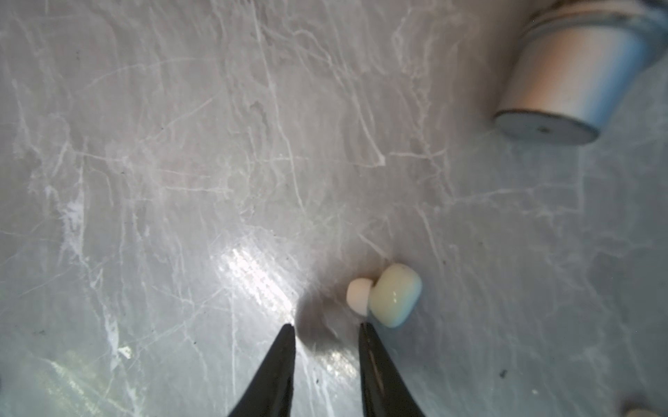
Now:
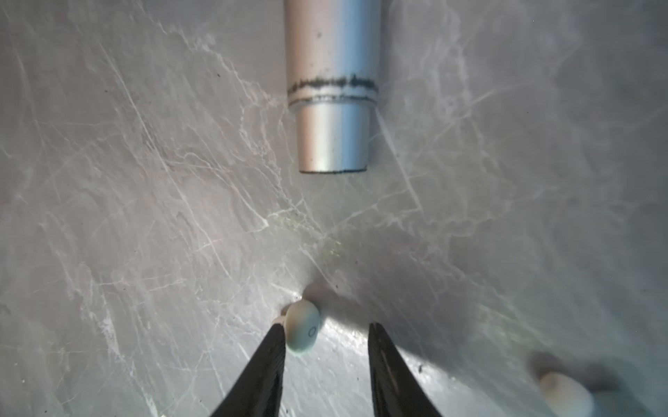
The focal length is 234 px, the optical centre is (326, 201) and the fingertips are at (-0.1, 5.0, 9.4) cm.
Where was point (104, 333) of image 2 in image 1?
[64, 221]
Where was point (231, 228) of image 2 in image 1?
[329, 149]
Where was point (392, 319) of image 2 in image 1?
[495, 317]
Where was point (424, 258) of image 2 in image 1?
[561, 264]
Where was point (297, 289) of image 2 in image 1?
[391, 251]
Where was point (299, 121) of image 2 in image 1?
[550, 43]
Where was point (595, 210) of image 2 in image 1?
out of view
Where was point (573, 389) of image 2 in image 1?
out of view
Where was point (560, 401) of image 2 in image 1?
out of view
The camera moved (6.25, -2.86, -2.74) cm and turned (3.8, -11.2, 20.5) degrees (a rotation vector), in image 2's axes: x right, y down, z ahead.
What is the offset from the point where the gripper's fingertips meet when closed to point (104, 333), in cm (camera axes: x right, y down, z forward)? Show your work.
Match in image 1: (64, 221)
Lens distortion: small
With the camera's turn undone = (64, 221) rotated by (-3.8, 11.2, -20.5) degrees = (167, 302)
Parallax in x = 167 - 104 = 63 px
Pixels from centre = 167 - 326 = -159 px
Depth = (focal length * move right - pixels from centre * move ahead) / parallax = (234 * 6.25 - (-159) * (-2.74)) / 63 = (1462.5 - 435.66) / 63 = 1026.84 / 63 = 16.3 cm
Right of the camera ≈ -15.4 cm
Down from the camera ≈ 8.7 cm
From the fingertips = (right, down, depth) - fingertips = (-15.4, 8.7, 16.3) - (-0.1, 5.0, 9.4) = (-15.3, 3.7, 6.9) cm
Would closing now pinch that exact spot? no
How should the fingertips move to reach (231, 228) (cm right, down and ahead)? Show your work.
Match in image 1: (329, 149)
Lens distortion: small
With the camera's turn undone = (329, 149) rotated by (-3.8, 11.2, -20.5) degrees = (358, 158)
Parallax in x = 358 - 231 = 127 px
Pixels from centre = 358 - 326 = 32 px
Depth = (focal length * move right - pixels from centre * move ahead) / parallax = (234 * 6.25 - 32 * (-2.74)) / 127 = (1462.5 - (-87.68)) / 127 = 1550.18 / 127 = 12.2 cm
Right of the camera = (x - centre x) * depth / focal length = (231 - 326) * 12.2 / 234 = -5.0 cm
Down from the camera = (y - centre y) * depth / focal length = (228 - 201) * 12.2 / 234 = 1.4 cm
From the fingertips = (right, down, depth) - fingertips = (-5.0, 1.4, 12.2) - (-0.1, 5.0, 9.4) = (-4.9, -3.6, 2.8) cm
Would closing now pinch that exact spot? no
